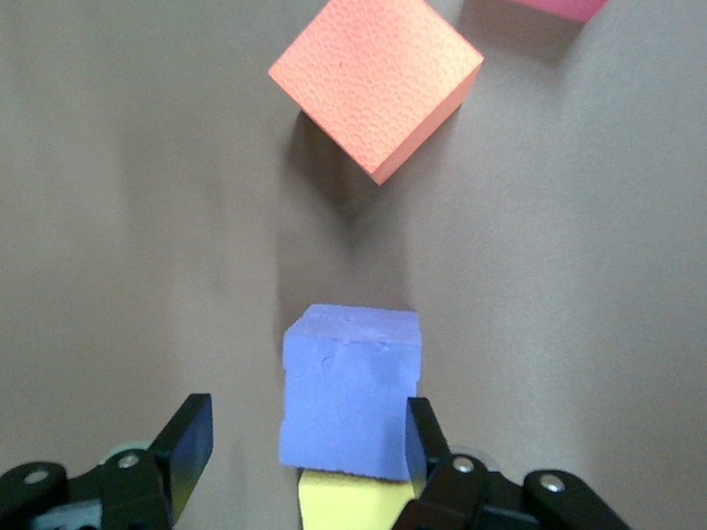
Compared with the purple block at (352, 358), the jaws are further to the left in the image.
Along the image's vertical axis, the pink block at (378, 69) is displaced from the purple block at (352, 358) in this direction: up.
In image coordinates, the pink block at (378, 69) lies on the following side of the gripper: right.
